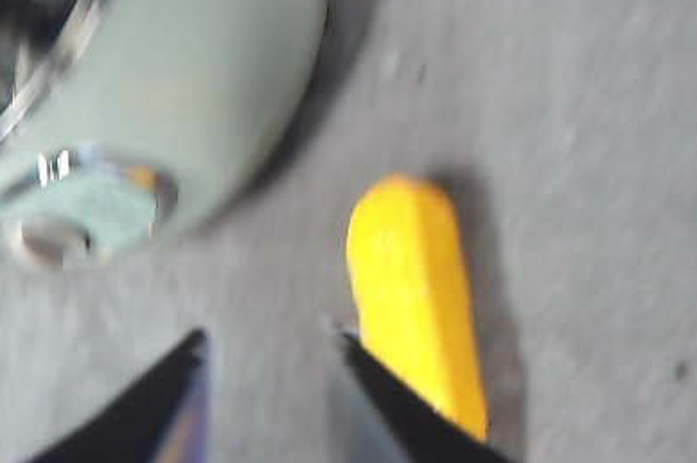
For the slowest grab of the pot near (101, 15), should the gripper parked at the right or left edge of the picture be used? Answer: Right
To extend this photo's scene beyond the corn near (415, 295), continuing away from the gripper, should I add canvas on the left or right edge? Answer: Right
